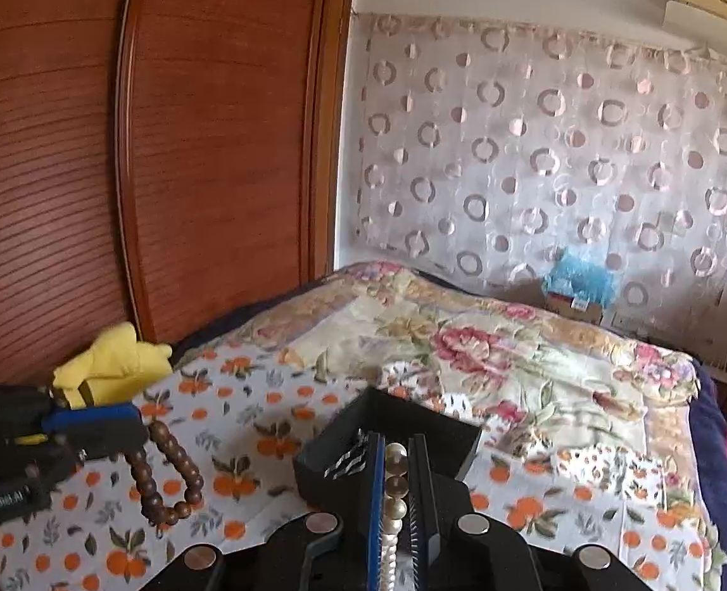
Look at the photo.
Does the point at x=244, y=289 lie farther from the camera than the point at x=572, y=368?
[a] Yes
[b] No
a
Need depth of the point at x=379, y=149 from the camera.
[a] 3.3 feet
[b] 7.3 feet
b
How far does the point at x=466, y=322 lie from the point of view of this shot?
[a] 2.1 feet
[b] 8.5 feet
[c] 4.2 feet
c
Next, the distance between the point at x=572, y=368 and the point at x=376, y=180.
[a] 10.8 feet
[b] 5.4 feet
b
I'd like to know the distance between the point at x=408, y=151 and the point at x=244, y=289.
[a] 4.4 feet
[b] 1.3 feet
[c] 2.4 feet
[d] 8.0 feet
a
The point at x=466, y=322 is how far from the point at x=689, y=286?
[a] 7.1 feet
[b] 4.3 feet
b
